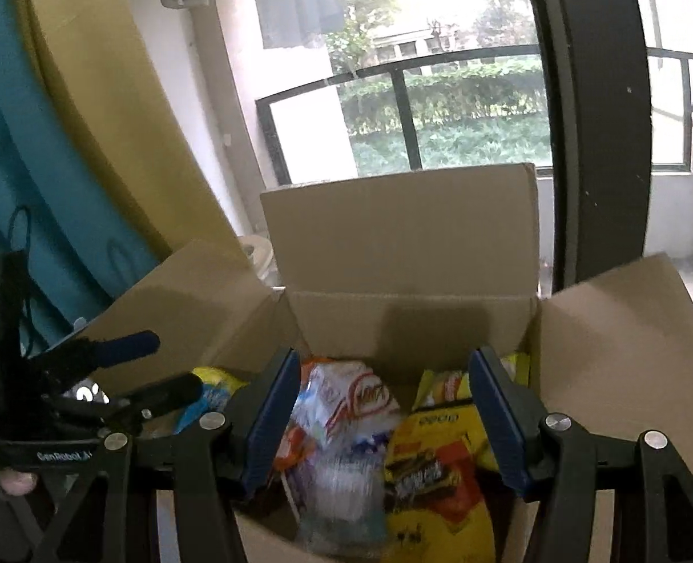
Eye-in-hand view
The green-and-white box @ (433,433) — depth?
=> not visible
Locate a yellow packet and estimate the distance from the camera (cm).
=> (435,492), 20.7 centimeters
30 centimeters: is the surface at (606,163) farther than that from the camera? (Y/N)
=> N
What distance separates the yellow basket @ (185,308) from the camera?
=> not in view
